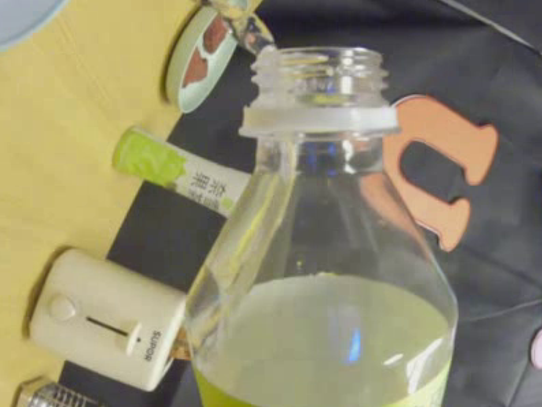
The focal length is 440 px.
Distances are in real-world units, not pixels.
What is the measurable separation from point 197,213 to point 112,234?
15.6 cm

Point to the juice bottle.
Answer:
[325, 323]

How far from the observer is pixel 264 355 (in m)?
0.079

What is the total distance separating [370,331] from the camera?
78mm

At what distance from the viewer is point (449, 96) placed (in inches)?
35.50

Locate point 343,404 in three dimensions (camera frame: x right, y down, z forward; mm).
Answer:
(13, 44, 75)

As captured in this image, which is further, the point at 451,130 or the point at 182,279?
the point at 451,130

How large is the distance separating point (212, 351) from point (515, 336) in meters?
1.020

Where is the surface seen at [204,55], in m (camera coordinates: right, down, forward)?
(-0.112, -0.273, 0.666)

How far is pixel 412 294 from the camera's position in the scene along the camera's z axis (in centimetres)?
8.3

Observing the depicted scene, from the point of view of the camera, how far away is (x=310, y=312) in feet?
0.261

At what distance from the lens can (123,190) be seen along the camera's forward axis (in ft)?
2.331

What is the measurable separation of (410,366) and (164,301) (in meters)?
0.421

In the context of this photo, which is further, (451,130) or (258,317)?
(451,130)

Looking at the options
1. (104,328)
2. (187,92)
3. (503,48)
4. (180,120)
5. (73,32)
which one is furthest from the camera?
(503,48)

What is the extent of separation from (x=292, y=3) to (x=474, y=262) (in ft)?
2.495

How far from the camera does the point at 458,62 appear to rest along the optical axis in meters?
0.901

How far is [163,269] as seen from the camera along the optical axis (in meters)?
0.752
